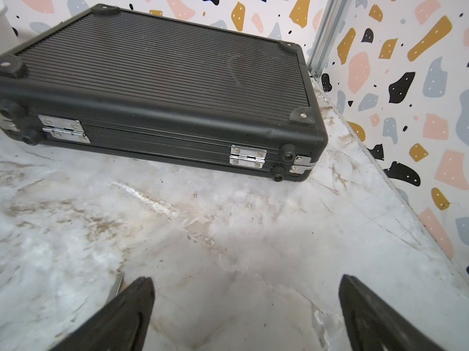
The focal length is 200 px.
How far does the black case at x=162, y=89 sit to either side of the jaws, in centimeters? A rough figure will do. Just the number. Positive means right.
-8
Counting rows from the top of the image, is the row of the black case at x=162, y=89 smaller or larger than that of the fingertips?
smaller
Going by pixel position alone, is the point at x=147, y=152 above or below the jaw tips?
above
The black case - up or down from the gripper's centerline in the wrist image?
up
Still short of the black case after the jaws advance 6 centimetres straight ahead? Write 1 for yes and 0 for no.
1
